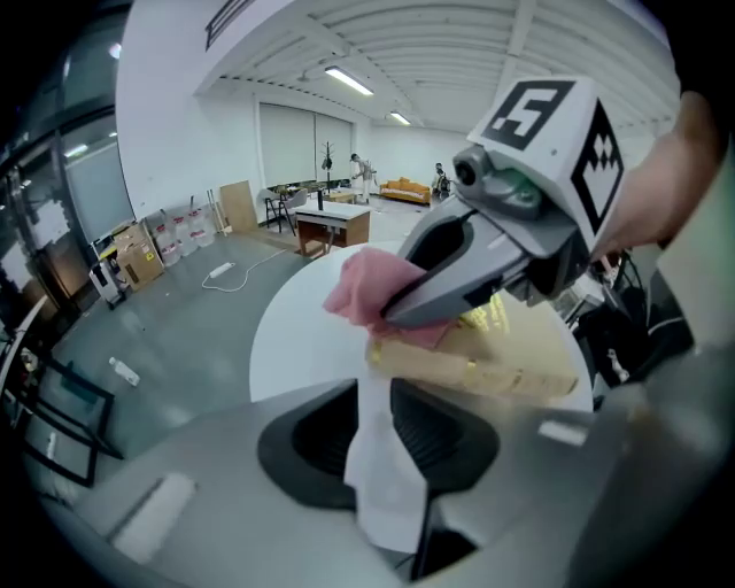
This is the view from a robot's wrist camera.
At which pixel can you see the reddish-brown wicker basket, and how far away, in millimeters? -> I can't find the reddish-brown wicker basket in this picture.
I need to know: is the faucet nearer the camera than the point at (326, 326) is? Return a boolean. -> I can't find the faucet in this picture.
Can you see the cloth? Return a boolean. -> true
